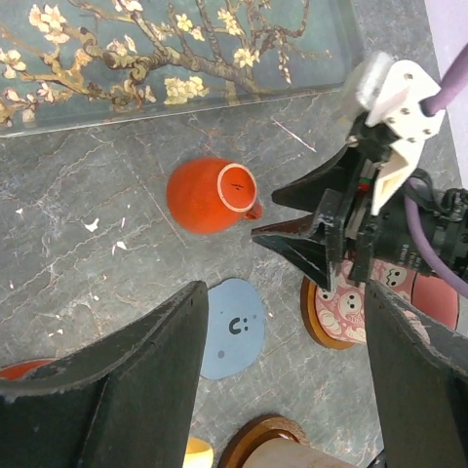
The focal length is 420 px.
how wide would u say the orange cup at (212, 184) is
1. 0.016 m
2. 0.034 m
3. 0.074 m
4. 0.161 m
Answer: 3
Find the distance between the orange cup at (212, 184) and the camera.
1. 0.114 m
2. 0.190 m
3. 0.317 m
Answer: 3
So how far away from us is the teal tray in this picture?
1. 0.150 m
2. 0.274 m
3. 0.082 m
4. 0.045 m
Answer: 2
